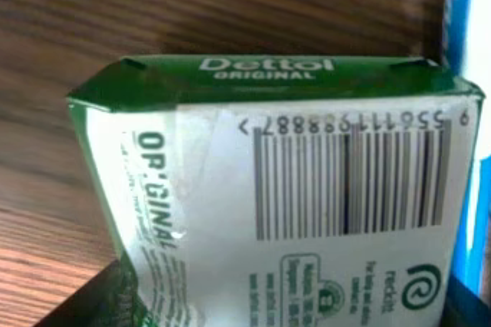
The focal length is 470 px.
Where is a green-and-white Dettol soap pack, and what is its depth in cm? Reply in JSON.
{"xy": [279, 164], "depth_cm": 5.8}
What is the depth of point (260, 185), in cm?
5.9
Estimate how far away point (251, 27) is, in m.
0.083
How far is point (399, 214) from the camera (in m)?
0.061
